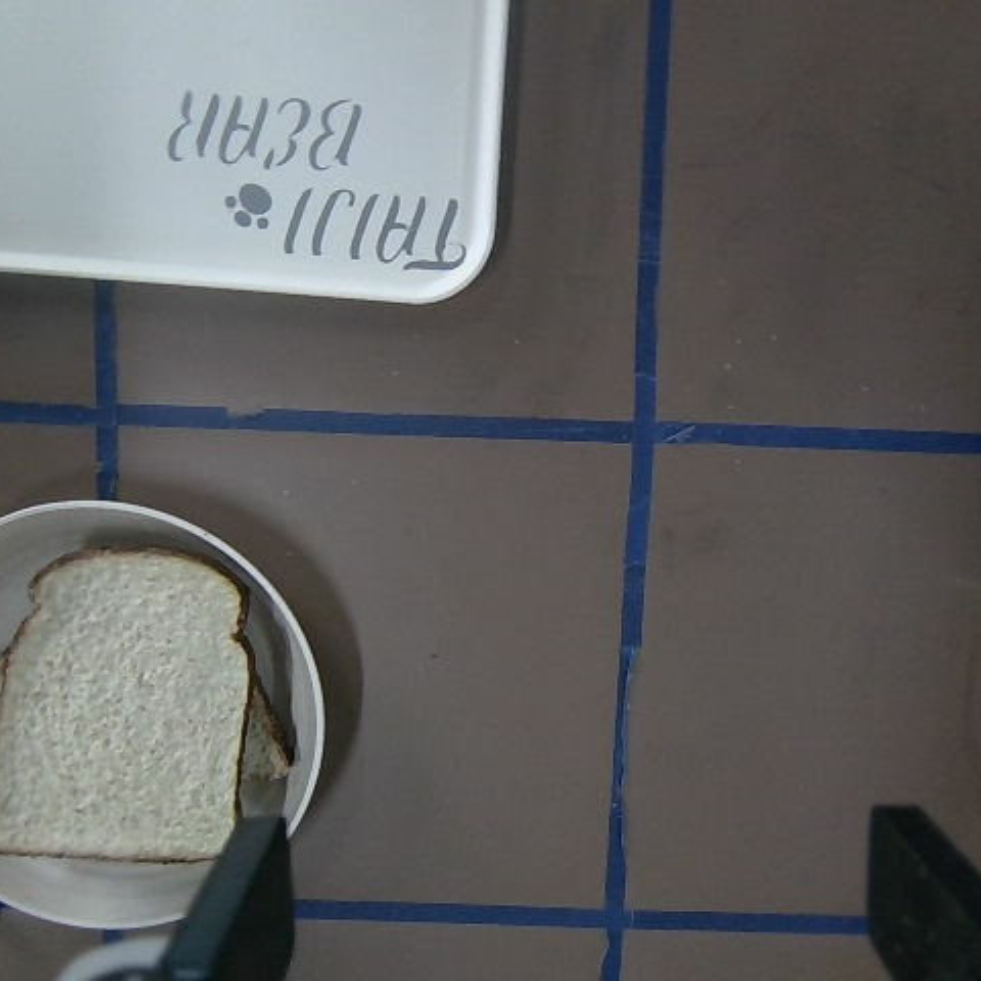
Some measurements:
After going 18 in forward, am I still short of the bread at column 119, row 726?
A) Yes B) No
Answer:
B)
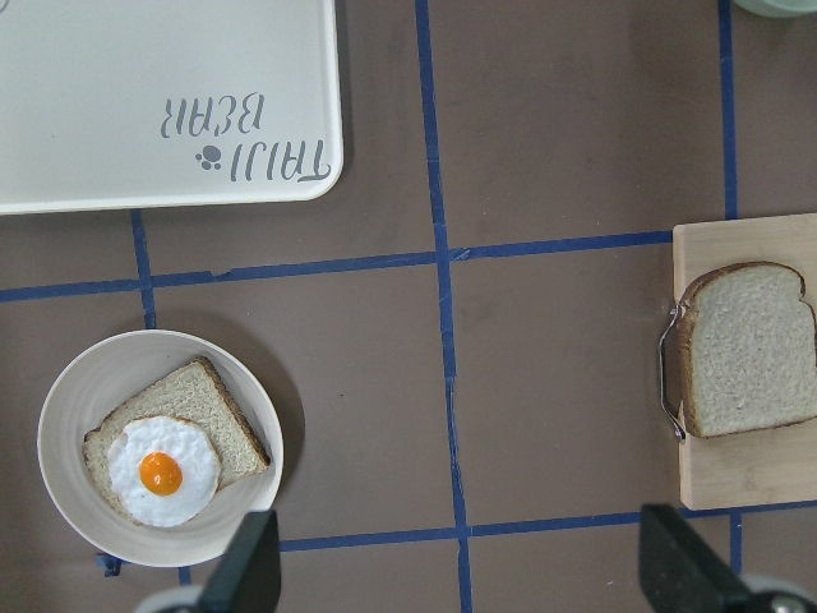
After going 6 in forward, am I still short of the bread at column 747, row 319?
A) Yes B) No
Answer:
A)
